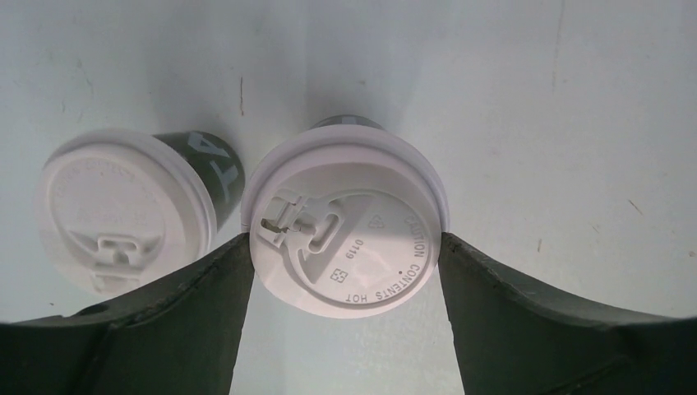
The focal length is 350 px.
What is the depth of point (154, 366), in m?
0.072
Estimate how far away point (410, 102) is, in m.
0.235
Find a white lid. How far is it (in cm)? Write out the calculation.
Pixel: (344, 209)
Edge pixels: (243, 221), (445, 221)
Size in pixels = 445 - 243 = 202 px
Actual size ≈ 8.3 cm
Depth = focal length × actual size / size in pixels = 350 × 8.3 / 202 = 14.4 cm
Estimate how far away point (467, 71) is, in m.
0.225
